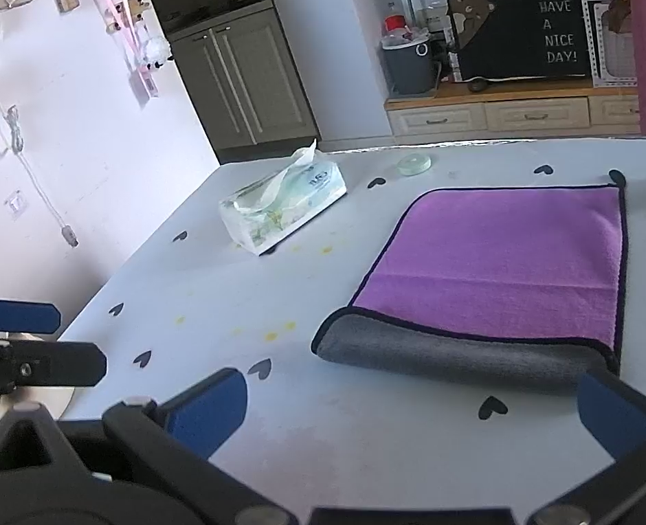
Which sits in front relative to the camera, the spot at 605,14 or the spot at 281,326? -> The spot at 281,326
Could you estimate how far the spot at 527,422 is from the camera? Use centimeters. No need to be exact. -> Approximately 39 cm
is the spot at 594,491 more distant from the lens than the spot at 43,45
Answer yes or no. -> No
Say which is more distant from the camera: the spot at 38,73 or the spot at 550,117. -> The spot at 550,117
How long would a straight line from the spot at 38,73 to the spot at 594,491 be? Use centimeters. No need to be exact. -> Approximately 137 cm
